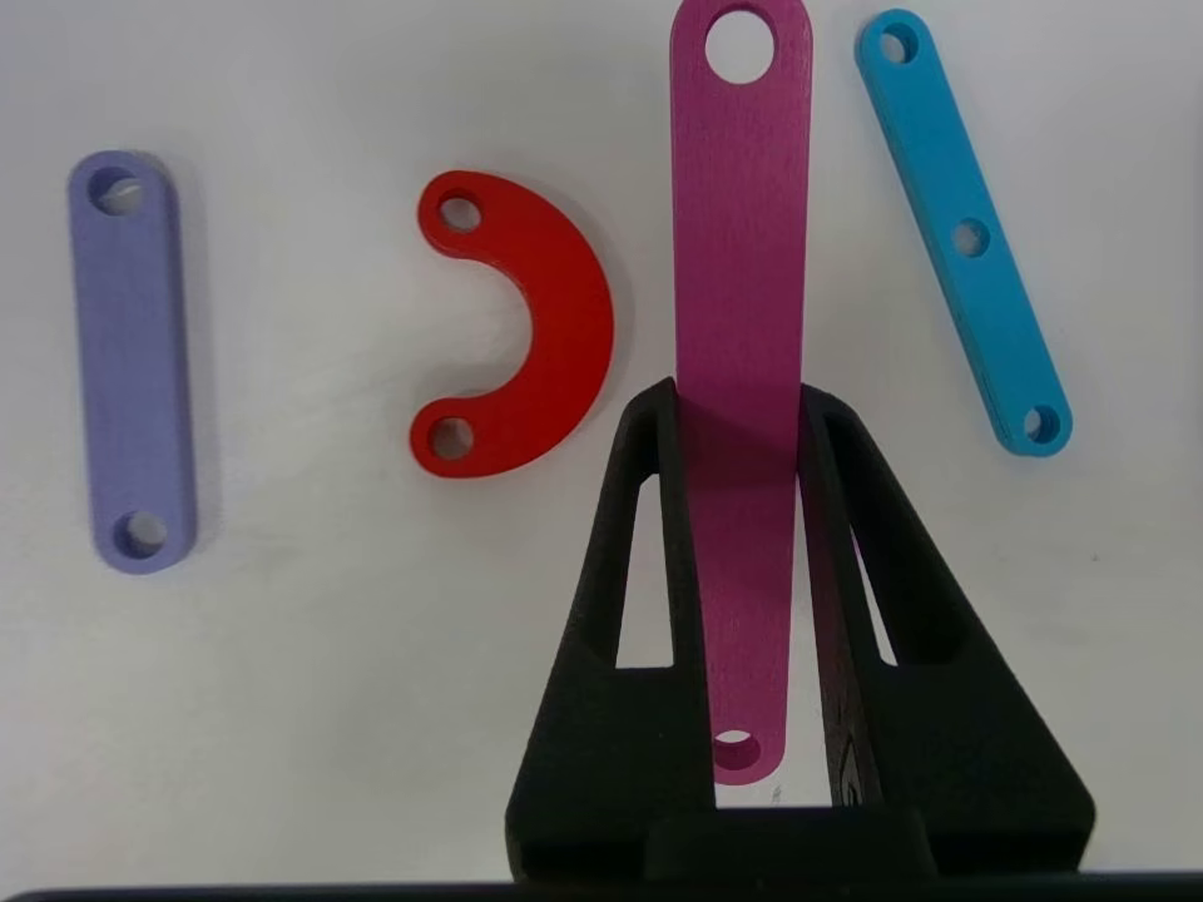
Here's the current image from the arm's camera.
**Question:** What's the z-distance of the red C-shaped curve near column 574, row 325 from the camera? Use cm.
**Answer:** Approximately 18.5 cm.

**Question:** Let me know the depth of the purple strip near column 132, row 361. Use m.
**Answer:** Approximately 0.167 m.

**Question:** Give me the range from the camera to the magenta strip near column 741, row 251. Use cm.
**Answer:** Approximately 11.2 cm.

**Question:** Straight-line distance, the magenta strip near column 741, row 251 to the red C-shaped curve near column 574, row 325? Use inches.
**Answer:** Approximately 3.1 in.

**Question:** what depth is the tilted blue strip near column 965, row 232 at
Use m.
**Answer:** Approximately 0.206 m.

